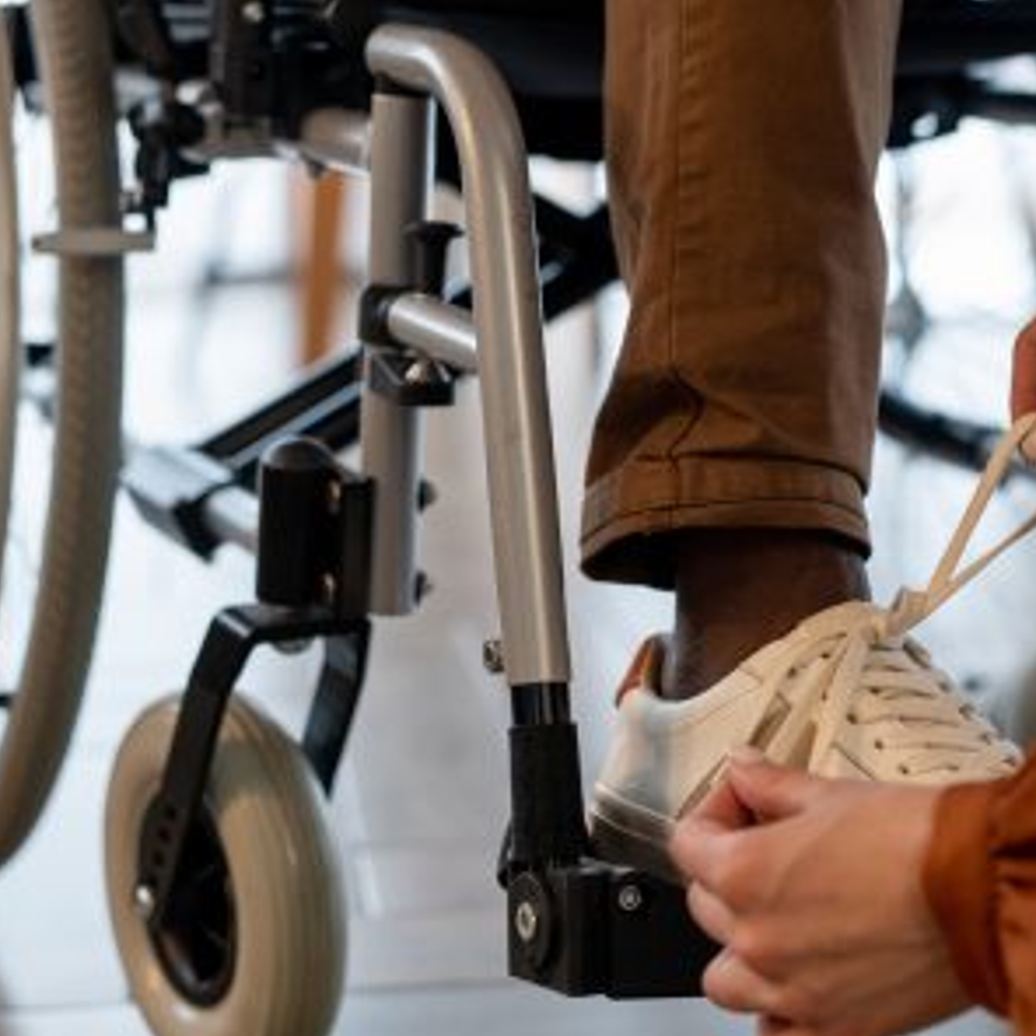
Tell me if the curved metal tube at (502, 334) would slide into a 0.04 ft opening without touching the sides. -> No.
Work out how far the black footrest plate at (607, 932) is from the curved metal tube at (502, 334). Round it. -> Approx. 1 ft.
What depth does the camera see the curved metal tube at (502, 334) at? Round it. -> Approx. 7 ft.
